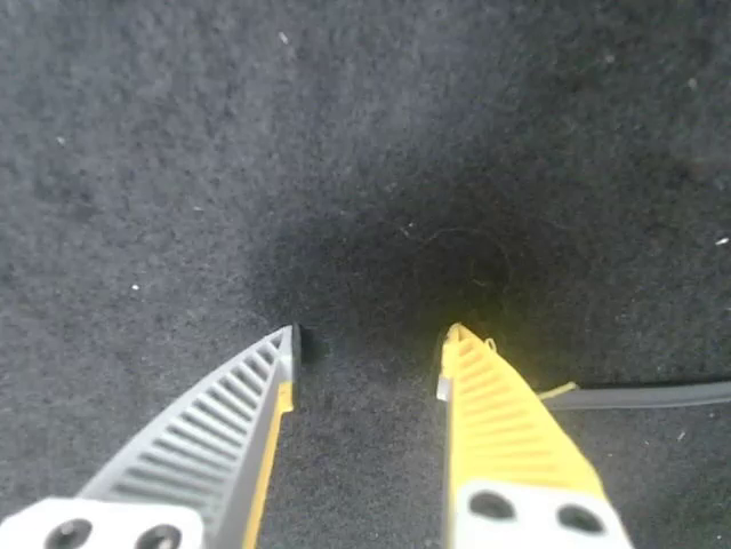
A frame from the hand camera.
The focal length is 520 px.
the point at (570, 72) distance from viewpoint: 5 in
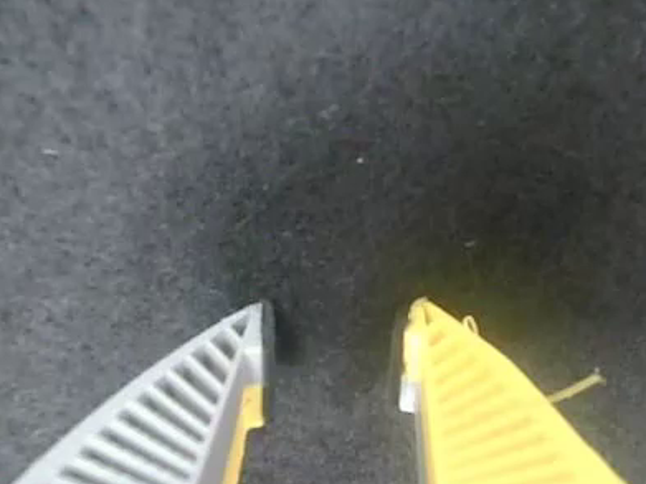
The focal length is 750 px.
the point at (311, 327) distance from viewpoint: 6 in
